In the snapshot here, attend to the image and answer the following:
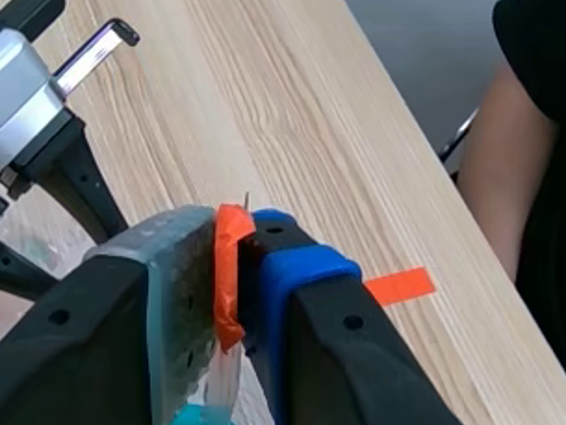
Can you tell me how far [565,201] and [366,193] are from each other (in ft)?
0.760

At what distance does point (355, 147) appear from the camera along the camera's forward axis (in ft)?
1.794

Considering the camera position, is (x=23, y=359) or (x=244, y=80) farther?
(x=244, y=80)

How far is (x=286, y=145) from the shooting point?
0.527m

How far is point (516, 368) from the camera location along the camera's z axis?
47.8 centimetres

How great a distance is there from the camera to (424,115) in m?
1.052

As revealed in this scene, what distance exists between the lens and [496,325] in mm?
493

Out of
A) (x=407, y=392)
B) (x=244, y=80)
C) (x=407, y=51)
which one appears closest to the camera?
(x=407, y=392)

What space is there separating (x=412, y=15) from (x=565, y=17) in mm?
332

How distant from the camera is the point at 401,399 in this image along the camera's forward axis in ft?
0.245

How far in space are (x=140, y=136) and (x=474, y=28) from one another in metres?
0.584

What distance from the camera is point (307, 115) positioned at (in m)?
0.549

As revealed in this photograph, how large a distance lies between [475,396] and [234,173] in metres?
0.215

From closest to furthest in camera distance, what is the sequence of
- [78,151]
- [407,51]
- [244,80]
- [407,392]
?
[407,392], [78,151], [244,80], [407,51]

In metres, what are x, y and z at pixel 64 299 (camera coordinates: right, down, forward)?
(-0.028, 0.011, 0.092)

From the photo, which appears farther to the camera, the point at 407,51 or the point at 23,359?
the point at 407,51

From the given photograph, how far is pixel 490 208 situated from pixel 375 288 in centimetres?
24.7

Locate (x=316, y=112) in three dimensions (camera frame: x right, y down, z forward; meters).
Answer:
(0.026, -0.076, 0.555)

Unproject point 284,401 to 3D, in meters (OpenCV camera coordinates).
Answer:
(0.000, 0.028, 0.106)

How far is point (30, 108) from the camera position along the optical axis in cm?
20.1

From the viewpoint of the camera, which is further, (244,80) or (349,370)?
(244,80)

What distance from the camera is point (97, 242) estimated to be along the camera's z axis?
0.291 m

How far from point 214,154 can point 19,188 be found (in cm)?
23.5
